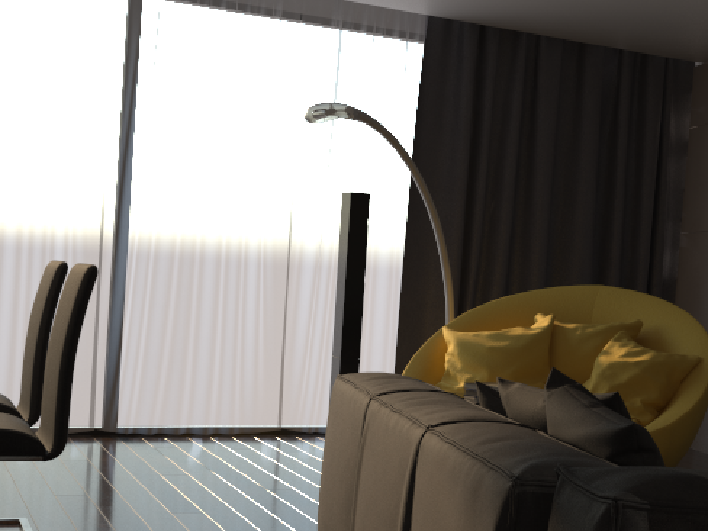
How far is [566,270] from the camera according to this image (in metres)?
8.04

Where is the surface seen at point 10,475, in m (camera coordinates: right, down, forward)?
(-1.51, 0.93, 5.79)

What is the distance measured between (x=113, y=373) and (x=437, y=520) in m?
4.87

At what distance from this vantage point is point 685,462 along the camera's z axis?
7.35 metres

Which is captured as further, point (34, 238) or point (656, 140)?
point (656, 140)

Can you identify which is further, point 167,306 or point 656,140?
point 656,140

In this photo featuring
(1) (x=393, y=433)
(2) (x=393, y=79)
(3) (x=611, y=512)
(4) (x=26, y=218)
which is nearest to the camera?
(3) (x=611, y=512)

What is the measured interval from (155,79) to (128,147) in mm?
416

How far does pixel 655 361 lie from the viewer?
573cm

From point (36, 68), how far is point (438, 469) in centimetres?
501

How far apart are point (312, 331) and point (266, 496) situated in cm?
224

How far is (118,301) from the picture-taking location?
7184mm

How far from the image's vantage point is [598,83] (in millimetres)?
7997

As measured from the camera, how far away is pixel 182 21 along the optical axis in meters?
7.33

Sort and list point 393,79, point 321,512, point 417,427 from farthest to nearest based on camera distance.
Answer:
point 393,79
point 321,512
point 417,427

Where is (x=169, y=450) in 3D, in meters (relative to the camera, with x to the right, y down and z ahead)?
(-0.96, 0.97, 6.78)

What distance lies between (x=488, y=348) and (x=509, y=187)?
6.34ft

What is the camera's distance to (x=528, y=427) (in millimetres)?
2846

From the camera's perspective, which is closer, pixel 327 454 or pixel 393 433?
pixel 393 433

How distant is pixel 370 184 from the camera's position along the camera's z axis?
7.81m

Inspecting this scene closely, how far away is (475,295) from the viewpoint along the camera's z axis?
784 cm

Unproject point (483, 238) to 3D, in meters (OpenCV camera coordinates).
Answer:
(0.80, -0.17, 7.84)

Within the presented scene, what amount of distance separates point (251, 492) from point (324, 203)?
2421 millimetres
